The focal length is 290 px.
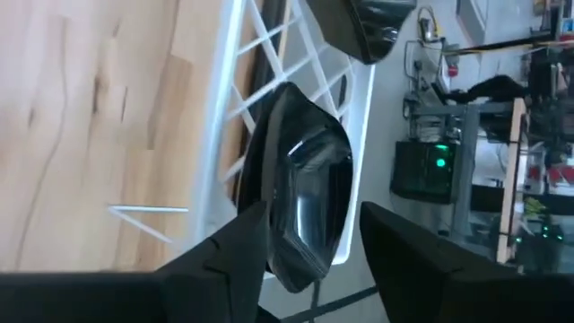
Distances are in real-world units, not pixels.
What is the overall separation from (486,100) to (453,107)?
14.97 inches

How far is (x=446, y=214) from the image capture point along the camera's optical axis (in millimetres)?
2932

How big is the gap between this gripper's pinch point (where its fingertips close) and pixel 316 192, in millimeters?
43

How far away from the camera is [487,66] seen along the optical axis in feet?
11.42

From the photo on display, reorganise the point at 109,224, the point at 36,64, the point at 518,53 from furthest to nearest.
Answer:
the point at 518,53 > the point at 109,224 > the point at 36,64

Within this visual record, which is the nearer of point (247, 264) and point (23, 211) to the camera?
point (247, 264)

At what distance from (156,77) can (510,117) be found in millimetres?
2957

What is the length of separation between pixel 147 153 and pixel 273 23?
0.20 metres

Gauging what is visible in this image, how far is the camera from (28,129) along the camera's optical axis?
203mm

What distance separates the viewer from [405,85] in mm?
2814

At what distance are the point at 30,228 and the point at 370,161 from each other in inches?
93.13

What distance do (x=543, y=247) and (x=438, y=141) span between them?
132.9 centimetres

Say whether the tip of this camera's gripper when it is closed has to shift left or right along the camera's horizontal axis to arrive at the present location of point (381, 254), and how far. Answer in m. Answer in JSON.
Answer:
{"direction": "right", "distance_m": 0.018}

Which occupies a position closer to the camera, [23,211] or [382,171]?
[23,211]

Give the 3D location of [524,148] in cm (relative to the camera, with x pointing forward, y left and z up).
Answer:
(234.5, -192.6, 11.7)

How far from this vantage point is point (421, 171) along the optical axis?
2.55 m

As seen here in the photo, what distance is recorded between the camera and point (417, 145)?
2.61 meters

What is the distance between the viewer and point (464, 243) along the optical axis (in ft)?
8.23

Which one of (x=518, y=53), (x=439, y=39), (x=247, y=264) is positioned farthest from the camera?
(x=439, y=39)

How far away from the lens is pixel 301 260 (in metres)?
0.14

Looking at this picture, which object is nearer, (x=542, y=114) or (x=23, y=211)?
(x=23, y=211)

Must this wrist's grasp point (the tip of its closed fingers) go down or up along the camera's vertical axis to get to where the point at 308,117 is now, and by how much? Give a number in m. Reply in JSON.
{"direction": "up", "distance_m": 0.042}

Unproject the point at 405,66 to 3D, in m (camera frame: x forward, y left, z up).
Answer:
(2.782, -1.134, 0.923)

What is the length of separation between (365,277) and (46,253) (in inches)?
97.33

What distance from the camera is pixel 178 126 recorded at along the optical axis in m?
0.28

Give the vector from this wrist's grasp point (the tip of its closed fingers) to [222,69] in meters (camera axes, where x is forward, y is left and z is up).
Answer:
(0.030, 0.042, 0.063)

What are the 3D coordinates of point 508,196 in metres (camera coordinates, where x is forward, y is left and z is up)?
(2.238, -1.712, -0.258)
